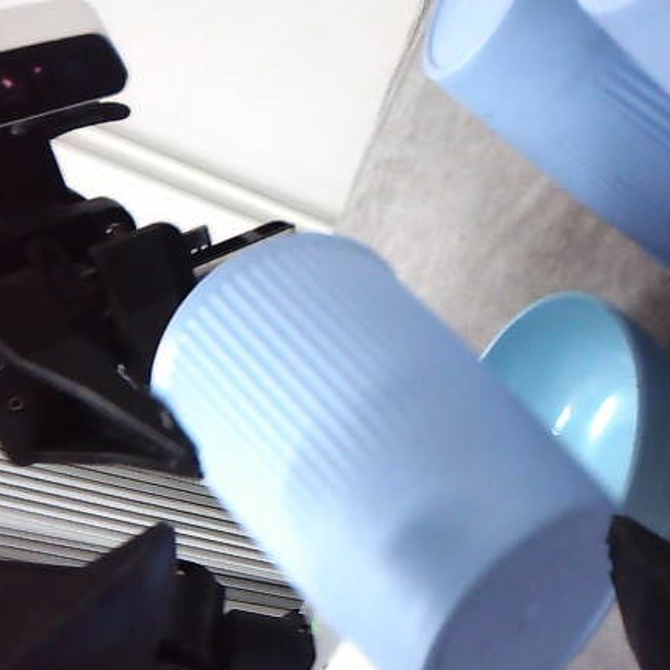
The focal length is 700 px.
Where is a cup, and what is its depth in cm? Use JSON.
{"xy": [367, 471], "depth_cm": 14.5}
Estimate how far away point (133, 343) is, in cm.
21.4
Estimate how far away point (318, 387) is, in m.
0.153
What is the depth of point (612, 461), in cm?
29.2
